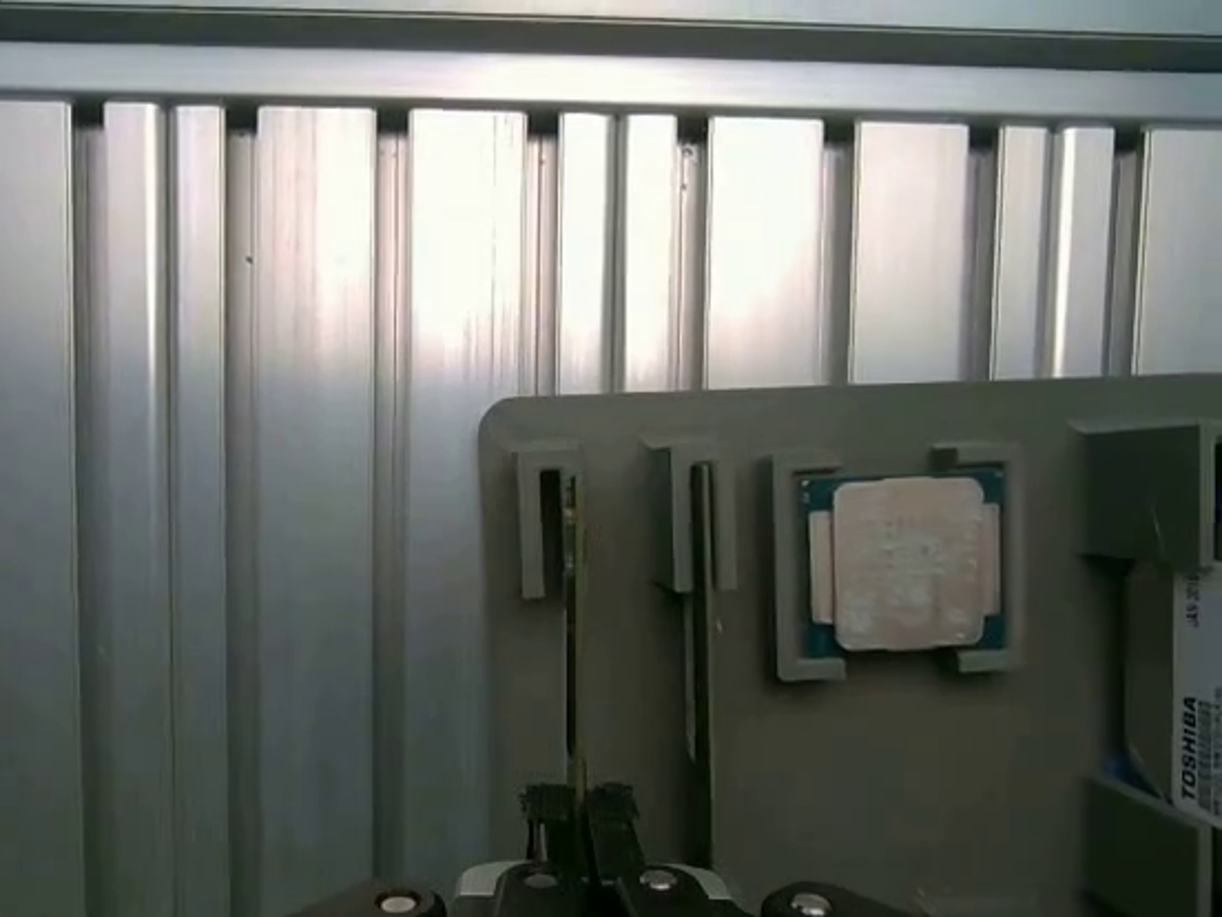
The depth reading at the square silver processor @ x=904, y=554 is 22 centimetres.
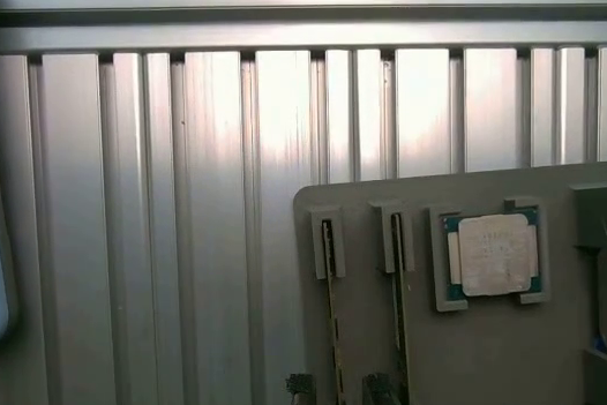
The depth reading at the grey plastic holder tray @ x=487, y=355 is 26 centimetres.
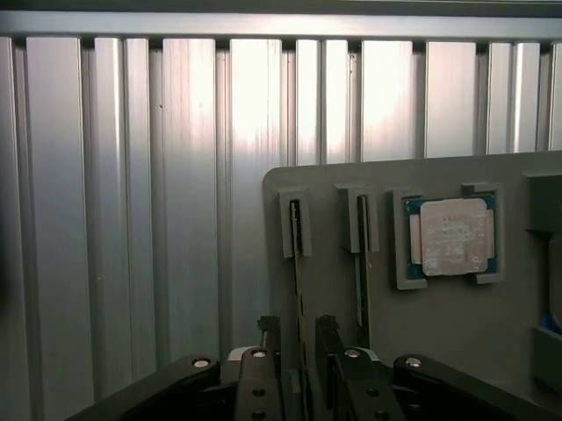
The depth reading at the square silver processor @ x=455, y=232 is 19 centimetres.
